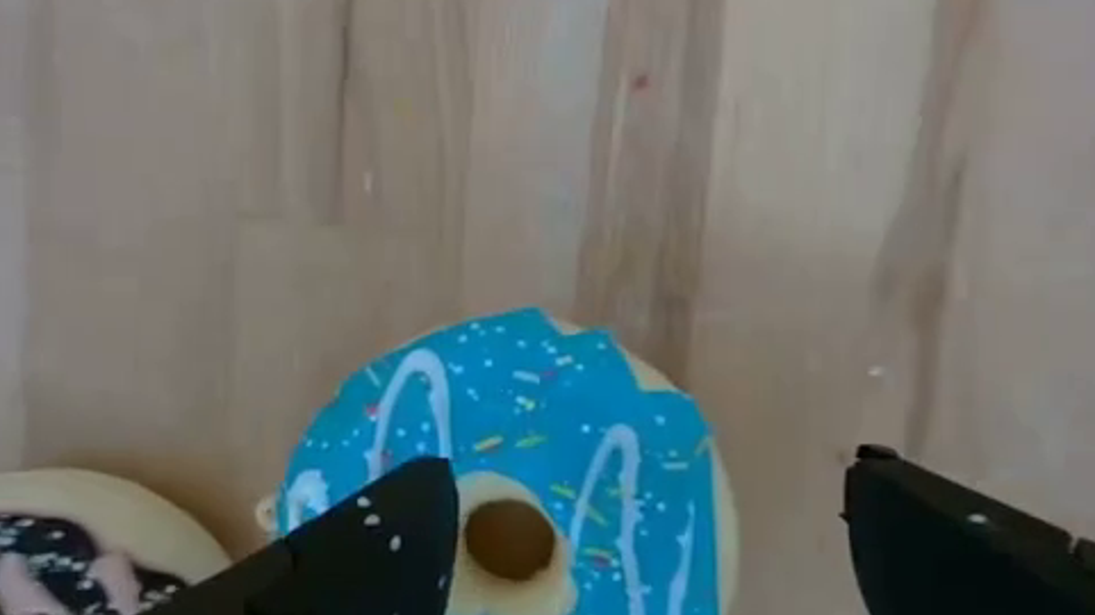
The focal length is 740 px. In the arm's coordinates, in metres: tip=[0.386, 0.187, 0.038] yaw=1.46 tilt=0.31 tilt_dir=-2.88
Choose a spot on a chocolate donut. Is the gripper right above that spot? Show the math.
Chocolate donut: pixel (7, 561)
Spot straight below the gripper: (652, 459)
Error right in the image ≈ -0.118 m
Error up in the image ≈ -0.023 m
Image right, in the arm's axes = (cos(yaw), sin(yaw)) = (cos(1.46), sin(1.46)) = (0.111, 0.994)
Image up, in the arm's axes = (-sin(yaw), cos(yaw)) = (-0.994, 0.111)
Move = error right × image right + error up × image up = -0.118 × (0.111, 0.994) + (-0.023) × (-0.994, 0.111) = (0.010, -0.120) m
New position = tip + move = (0.386, 0.187) + (0.010, -0.120) = (0.396, 0.067) m
Length of the move = √(0.010² + (-0.120)²) = 0.120 m
Lined up (within 0.02 m)? 0.120 ≥ 0.02, so no
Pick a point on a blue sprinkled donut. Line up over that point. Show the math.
Blue sprinkled donut: pixel (533, 447)
Spot straight below the gripper: (652, 459)
Error right in the image ≈ -0.018 m
Error up in the image ≈ 0.002 m
Image right, in the arm's axes = (cos(yaw), sin(yaw)) = (cos(1.46), sin(1.46)) = (0.111, 0.994)
Image up, in the arm's axes = (-sin(yaw), cos(yaw)) = (-0.994, 0.111)
Move = error right × image right + error up × image up = -0.018 × (0.111, 0.994) + 0.002 × (-0.994, 0.111) = (-0.004, -0.018) m
New position = tip + move = (0.386, 0.187) + (-0.004, -0.018) = (0.382, 0.169) m
Length of the move = √((-0.004)² + (-0.018)²) = 0.018 m
Lined up before the move (within 0.02 m)? 0.018 < 0.02, so yes
